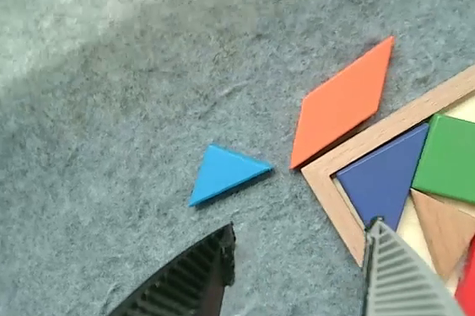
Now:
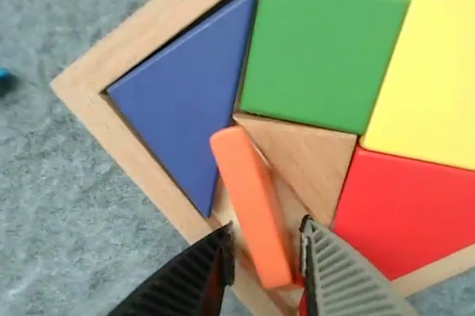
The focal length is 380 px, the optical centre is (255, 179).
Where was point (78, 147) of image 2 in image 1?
[300, 214]
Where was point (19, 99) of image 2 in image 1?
[273, 182]
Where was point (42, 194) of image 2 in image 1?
[270, 244]
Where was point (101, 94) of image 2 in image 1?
[330, 177]
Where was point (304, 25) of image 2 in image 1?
[456, 143]
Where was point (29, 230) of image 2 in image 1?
[255, 270]
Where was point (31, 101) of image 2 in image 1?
[280, 184]
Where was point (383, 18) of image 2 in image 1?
out of view
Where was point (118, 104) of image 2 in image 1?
[340, 184]
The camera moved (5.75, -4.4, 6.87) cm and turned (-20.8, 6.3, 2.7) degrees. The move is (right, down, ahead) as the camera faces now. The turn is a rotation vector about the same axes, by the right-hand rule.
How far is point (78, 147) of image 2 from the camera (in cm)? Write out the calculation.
Same point in image 1: (300, 214)
Lens distortion: small
Corrected for the turn = (300, 214) rotated by (20.8, -6.3, -2.7) degrees = (257, 72)
Shift in x = 257 − 78 = 179 px
Pixels from centre = 257 − 255 = 2 px
Depth = (focal length × move right − pixels from centre × move ahead) / shift = (380 × 5.75 − 2 × 6.87) / 179 = (2185 − 13.74) / 179 = 2171.26 / 179 = 12.1 cm
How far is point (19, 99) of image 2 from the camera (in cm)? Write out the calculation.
Same point in image 1: (273, 182)
Lens distortion: small
Corrected for the turn = (273, 182) rotated by (20.8, -6.3, -2.7) degrees = (227, 38)
Shift in x = 227 − 19 = 208 px
Pixels from centre = 227 − 255 = -28 px
Depth = (focal length × move right − pixels from centre × move ahead) / shift = (380 × 5.75 − (-28) × 6.87) / 208 = (2185 − (-192.36)) / 208 = 2377.36 / 208 = 11.4 cm
